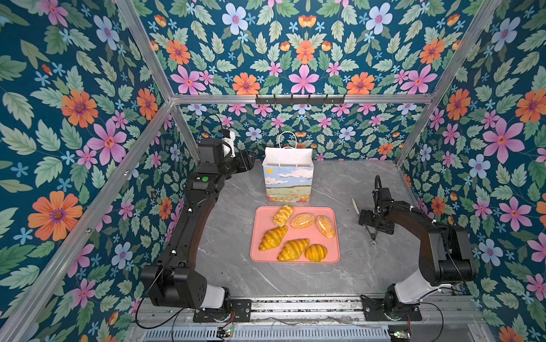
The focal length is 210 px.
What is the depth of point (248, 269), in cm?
86.1
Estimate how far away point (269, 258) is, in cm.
88.3
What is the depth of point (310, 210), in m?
1.017
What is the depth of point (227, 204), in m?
1.058
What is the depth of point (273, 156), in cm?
96.3
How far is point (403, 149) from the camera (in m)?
1.170
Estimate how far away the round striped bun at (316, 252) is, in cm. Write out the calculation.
Physical span ≈ 8.9 cm
Endpoints: (306, 247), (326, 257)
Span in pixels = √((326 - 306)² + (257 - 247)²) = 22 px
Distance from the camera = focal length × physical span / span in pixels = 210 × 8.9 / 22 = 85.0 cm
